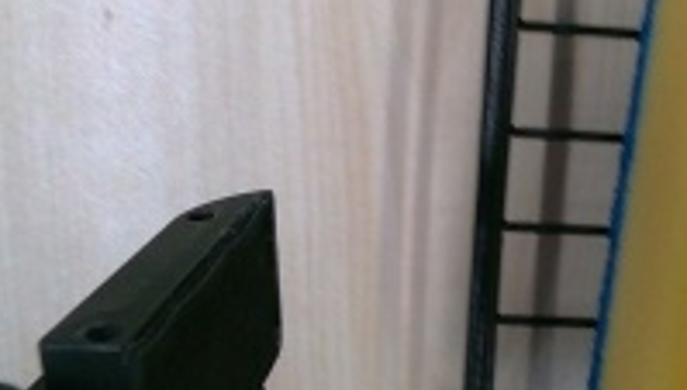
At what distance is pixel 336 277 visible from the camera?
174 millimetres

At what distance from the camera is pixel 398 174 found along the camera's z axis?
0.551 feet

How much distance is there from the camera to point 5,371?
18.6cm

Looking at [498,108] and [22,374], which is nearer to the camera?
[498,108]

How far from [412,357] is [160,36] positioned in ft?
0.296

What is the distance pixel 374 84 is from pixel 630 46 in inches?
2.24

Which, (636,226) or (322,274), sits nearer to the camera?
(636,226)

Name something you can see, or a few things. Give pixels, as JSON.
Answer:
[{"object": "black wire rack", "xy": [502, 195]}, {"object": "blue underside", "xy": [623, 201]}]

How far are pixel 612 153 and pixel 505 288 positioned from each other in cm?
4.0

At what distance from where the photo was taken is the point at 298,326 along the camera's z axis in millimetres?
178

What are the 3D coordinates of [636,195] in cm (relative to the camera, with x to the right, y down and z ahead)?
(4.3, 0.0, 10.6)

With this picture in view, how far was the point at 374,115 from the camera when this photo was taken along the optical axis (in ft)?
0.544

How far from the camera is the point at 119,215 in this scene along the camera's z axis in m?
0.176

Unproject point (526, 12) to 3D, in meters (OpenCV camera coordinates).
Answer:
(0.040, -0.040, 0.158)

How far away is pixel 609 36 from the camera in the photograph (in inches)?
6.14

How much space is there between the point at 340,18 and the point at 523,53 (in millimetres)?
40

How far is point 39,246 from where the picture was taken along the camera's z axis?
179mm

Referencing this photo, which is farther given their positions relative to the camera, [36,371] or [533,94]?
[36,371]
